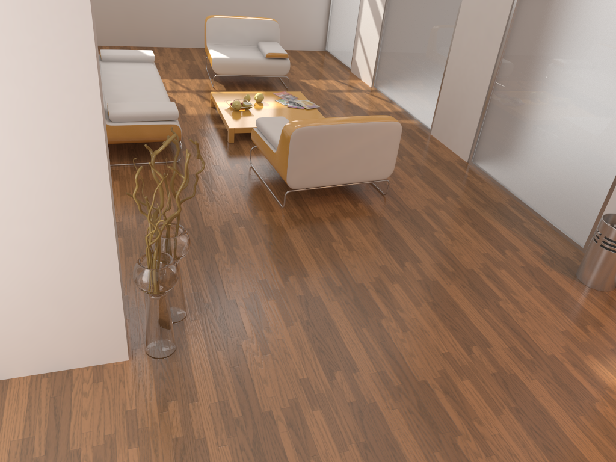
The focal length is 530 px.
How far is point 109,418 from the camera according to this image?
7.52 feet

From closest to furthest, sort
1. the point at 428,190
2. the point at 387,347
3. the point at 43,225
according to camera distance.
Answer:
1. the point at 43,225
2. the point at 387,347
3. the point at 428,190

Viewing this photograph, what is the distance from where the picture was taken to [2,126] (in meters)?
1.84

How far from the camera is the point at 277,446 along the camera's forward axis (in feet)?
7.42

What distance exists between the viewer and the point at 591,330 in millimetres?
3129

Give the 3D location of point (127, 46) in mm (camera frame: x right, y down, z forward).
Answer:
(-2488, -2537, 7341)

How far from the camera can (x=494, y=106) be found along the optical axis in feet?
15.3

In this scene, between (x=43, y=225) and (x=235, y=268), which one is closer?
(x=43, y=225)

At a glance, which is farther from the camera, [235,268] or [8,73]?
[235,268]

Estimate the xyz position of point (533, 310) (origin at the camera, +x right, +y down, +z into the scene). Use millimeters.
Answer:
(1373, 481, 3242)

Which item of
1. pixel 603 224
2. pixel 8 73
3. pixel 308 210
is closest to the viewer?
pixel 8 73

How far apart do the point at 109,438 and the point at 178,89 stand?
15.0 ft

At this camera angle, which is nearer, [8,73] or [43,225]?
[8,73]

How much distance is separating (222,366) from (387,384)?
81cm

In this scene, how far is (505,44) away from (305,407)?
353 centimetres

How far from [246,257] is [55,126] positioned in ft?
5.50

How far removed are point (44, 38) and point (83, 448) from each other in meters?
1.57

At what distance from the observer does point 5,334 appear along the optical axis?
2.29 metres

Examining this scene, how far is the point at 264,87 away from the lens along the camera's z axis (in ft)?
21.0

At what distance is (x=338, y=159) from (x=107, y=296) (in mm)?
2073

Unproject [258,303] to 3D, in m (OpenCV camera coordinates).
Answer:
(-0.28, 0.41, 3.04)

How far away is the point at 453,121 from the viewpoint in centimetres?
523

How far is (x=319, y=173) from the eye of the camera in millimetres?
3899
